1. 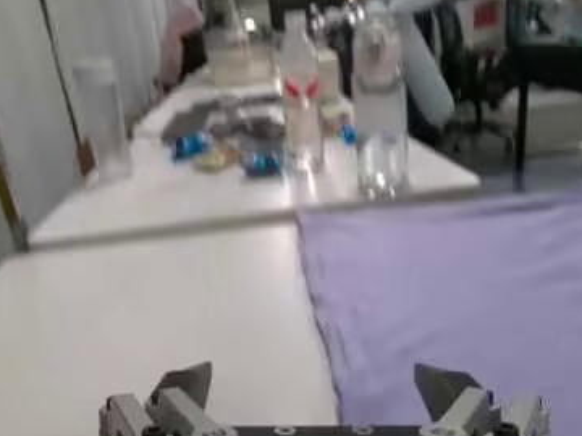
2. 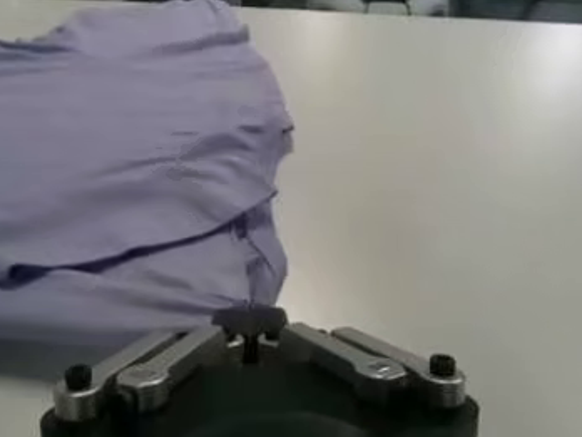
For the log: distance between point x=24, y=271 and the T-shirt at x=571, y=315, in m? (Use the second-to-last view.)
roughly 0.521 m
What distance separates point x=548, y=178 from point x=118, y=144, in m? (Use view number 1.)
roughly 2.856 m
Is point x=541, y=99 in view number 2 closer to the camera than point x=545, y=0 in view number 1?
yes
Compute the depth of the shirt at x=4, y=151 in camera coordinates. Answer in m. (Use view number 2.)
roughly 0.356 m
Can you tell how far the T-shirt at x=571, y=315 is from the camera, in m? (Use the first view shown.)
roughly 0.389 m
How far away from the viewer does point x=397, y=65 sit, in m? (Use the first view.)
roughly 0.671 m
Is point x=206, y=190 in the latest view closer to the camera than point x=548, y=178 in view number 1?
yes
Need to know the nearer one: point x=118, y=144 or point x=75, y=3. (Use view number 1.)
point x=118, y=144
